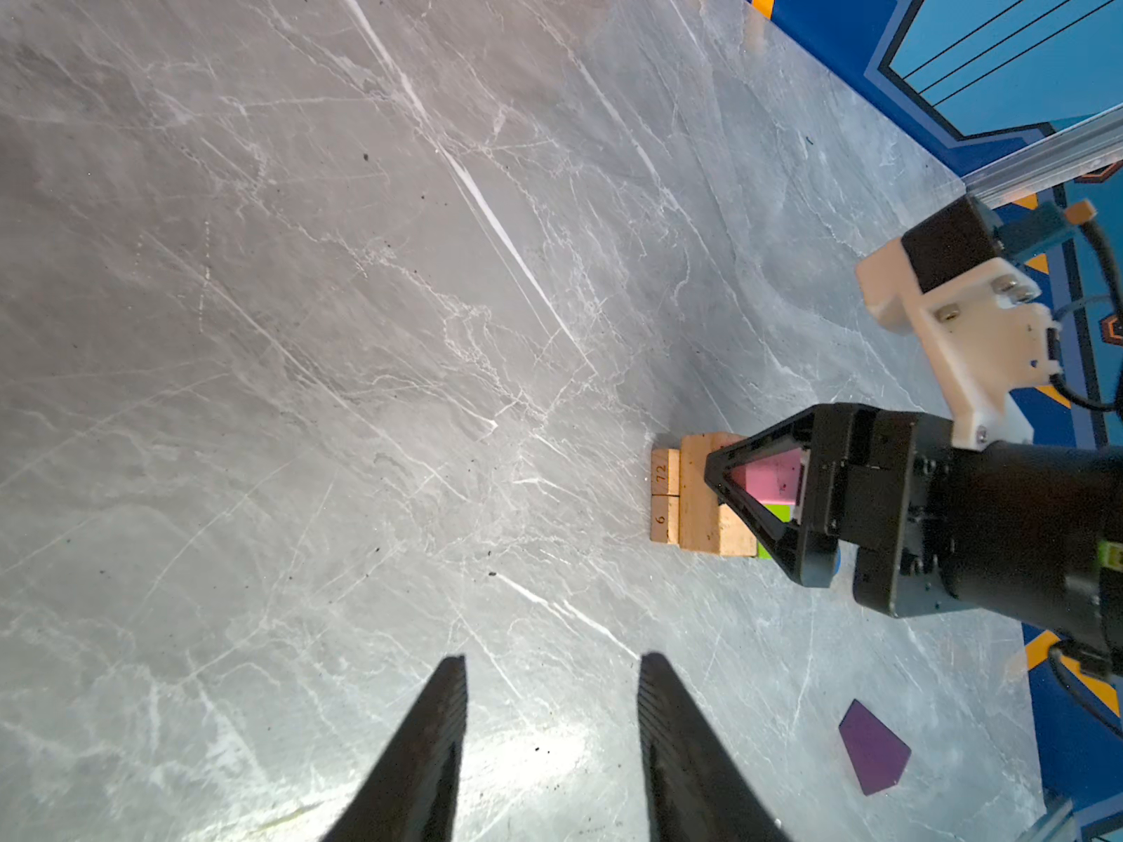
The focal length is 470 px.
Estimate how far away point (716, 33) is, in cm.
37.2
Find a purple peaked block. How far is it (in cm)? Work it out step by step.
Position in the image: (877, 752)
Endpoints: (848, 753), (896, 734)
Span in pixels = √((896 - 848)² + (753 - 734)²) = 52 px
Actual span ≈ 3.6 cm
Depth = focal length × actual span / span in pixels = 470 × 3.6 / 52 = 32.5 cm
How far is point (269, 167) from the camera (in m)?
0.19
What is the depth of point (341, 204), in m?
0.21
